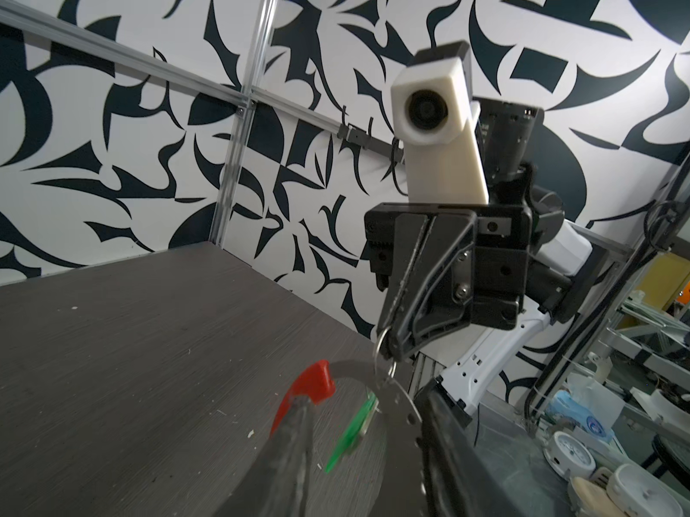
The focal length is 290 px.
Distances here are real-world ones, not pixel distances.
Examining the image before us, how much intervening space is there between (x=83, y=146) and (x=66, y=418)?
45.8 centimetres

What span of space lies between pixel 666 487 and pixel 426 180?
0.794 meters

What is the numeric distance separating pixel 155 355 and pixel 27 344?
162 millimetres

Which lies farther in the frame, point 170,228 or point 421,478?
point 170,228

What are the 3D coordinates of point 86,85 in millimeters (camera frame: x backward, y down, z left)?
(-548, -295, 466)

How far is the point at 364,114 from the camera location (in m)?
0.739

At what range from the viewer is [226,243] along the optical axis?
1.000m

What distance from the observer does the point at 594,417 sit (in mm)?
698

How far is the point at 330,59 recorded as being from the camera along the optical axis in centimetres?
74.5

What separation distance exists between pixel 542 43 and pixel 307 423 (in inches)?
31.47

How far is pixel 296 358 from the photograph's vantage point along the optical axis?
63.3 centimetres

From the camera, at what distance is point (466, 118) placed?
0.135 meters

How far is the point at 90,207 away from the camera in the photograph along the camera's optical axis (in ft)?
2.114

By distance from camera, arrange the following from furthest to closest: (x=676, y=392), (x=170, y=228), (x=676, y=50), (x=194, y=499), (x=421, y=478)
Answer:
(x=676, y=392)
(x=170, y=228)
(x=676, y=50)
(x=194, y=499)
(x=421, y=478)

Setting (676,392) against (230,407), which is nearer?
(230,407)

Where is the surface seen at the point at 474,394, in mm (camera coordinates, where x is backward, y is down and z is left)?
(-434, 193, -198)

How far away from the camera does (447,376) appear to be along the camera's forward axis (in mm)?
458

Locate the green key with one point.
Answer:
(355, 430)
